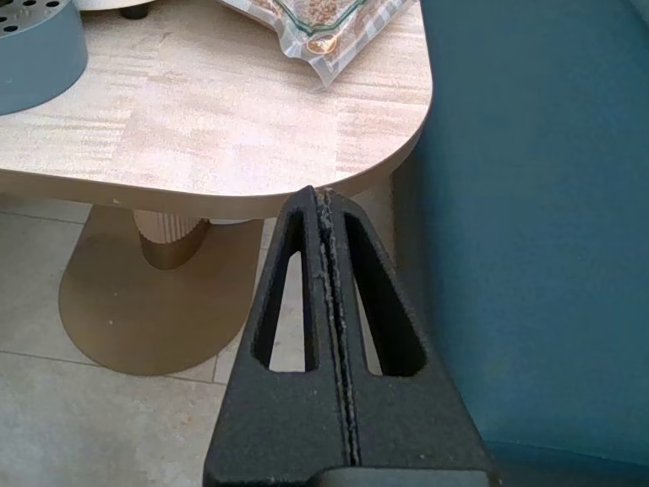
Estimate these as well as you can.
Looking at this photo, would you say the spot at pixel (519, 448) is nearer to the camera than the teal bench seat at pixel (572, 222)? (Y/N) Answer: Y.
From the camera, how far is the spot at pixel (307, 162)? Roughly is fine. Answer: 32 centimeters.
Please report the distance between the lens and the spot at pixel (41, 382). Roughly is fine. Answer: 92 centimeters.
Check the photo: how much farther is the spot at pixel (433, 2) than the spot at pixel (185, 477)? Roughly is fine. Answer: 25 centimeters.
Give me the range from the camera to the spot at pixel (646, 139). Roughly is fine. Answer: 91 centimeters.
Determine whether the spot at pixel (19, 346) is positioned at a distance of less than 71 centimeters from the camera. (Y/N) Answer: N.
